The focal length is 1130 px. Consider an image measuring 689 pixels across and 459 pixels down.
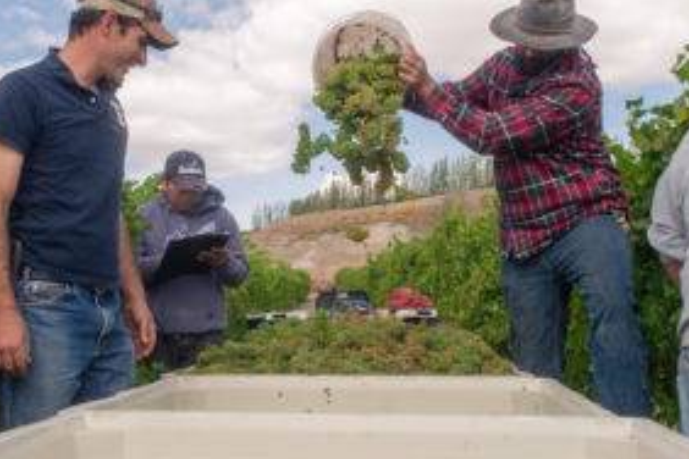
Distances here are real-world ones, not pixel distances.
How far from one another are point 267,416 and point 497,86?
3.03m

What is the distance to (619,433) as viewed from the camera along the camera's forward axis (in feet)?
7.72

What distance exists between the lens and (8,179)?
3.77 meters

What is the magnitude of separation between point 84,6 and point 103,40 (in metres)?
0.15

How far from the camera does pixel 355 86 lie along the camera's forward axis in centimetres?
509

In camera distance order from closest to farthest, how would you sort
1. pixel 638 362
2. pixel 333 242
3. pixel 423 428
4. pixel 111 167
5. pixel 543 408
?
1. pixel 423 428
2. pixel 543 408
3. pixel 111 167
4. pixel 638 362
5. pixel 333 242

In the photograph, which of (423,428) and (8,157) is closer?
(423,428)

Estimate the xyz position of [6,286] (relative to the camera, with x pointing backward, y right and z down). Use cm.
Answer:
(-371, -112, 19)

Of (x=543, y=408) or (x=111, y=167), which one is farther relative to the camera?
(x=111, y=167)

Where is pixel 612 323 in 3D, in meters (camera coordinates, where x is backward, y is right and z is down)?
(-4.76, 1.10, 0.38)

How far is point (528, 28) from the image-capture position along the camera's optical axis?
4.84m

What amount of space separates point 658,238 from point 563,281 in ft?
4.29

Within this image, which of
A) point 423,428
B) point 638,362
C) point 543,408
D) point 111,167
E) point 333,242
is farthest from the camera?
point 333,242

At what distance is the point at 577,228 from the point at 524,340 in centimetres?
57

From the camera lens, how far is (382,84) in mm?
5057

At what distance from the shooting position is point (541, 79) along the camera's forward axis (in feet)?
16.2

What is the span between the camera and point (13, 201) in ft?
12.9

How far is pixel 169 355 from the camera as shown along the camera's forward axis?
7.60 m

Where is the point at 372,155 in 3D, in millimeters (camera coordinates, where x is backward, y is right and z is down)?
(-5332, 129, -353)

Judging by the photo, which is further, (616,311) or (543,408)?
(616,311)

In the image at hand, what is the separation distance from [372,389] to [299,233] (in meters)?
70.0

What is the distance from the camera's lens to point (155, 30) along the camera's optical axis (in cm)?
417

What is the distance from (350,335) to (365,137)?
94 centimetres
